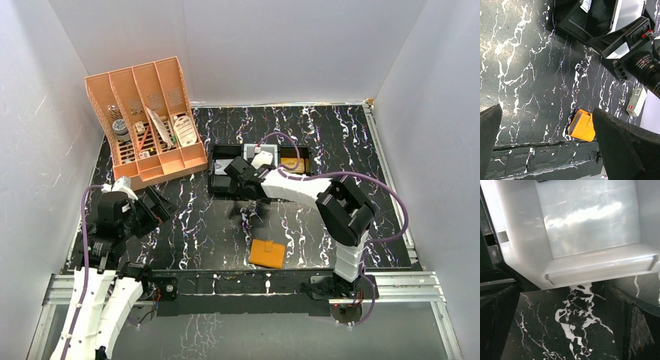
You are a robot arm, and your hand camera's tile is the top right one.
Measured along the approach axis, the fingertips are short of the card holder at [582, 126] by 0.111m.
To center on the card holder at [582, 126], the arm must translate right.
